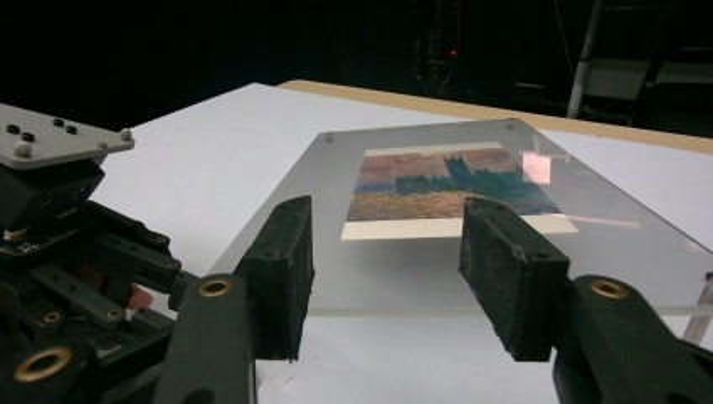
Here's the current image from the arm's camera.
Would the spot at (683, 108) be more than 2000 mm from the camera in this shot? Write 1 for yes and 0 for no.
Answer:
0
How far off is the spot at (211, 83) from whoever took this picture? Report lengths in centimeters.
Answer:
It's roughly 137.7 cm from the lens.
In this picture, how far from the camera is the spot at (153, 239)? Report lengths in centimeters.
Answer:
About 22.3 cm.
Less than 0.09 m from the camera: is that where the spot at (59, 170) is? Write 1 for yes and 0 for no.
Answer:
0
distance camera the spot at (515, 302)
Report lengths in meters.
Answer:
Maybe 0.073 m.
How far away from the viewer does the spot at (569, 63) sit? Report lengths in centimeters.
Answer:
About 174.7 cm.
